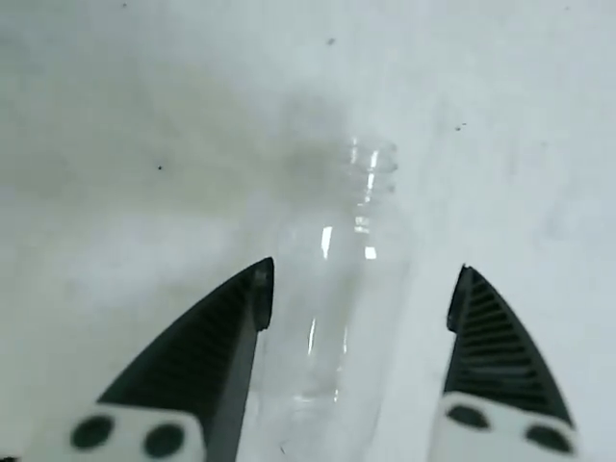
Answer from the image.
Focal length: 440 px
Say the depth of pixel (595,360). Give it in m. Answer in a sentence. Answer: The distance between the lens and pixel (595,360) is 0.175 m.
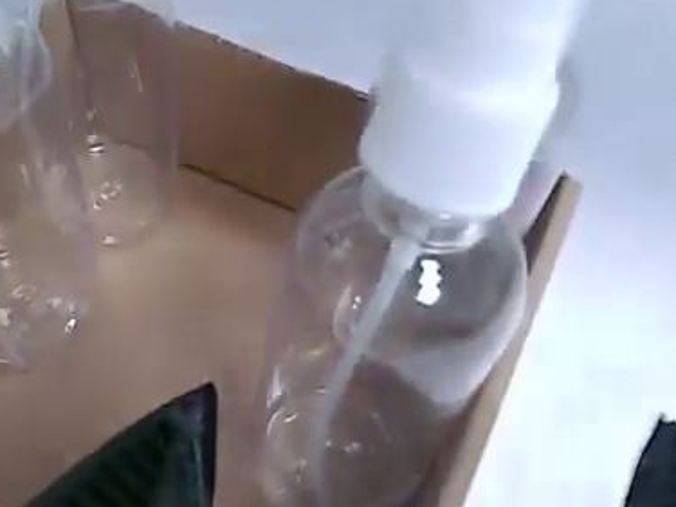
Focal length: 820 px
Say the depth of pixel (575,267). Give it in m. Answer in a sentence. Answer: The distance between the lens and pixel (575,267) is 0.275 m.
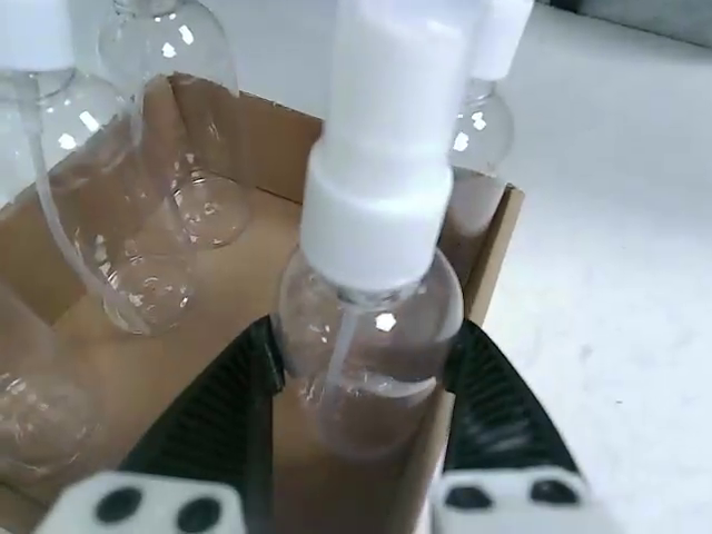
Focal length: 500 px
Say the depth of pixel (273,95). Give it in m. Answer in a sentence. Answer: The distance between the lens and pixel (273,95) is 0.311 m.
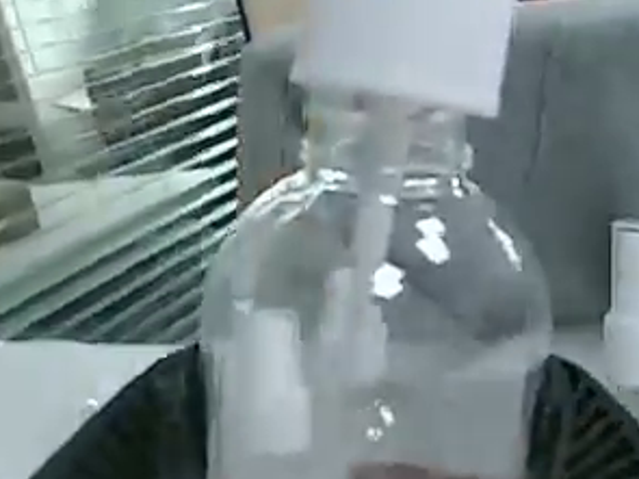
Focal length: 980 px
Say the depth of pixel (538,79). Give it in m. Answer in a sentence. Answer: The distance between the lens and pixel (538,79) is 0.485 m.
